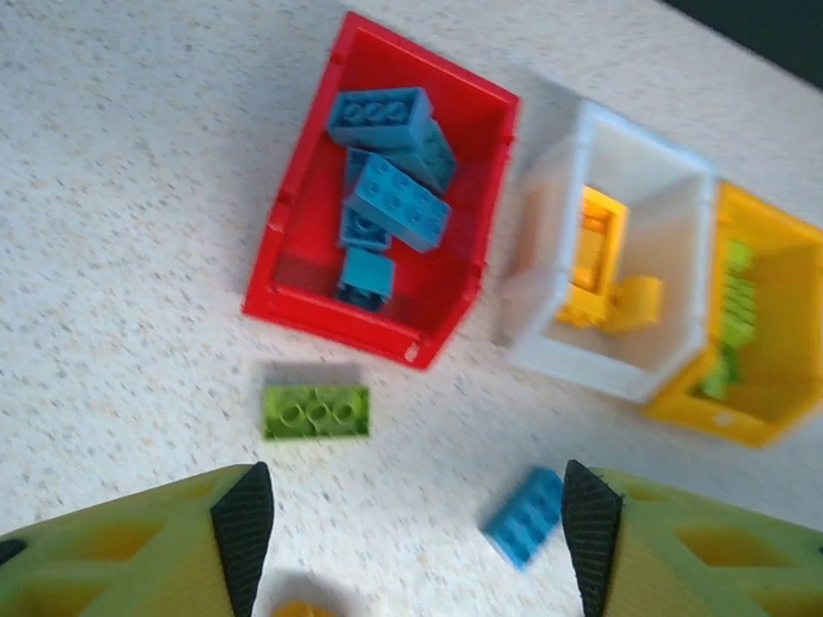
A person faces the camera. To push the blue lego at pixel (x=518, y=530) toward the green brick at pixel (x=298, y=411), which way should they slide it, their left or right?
Right

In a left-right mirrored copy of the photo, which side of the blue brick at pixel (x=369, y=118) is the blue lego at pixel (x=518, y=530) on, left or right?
Left

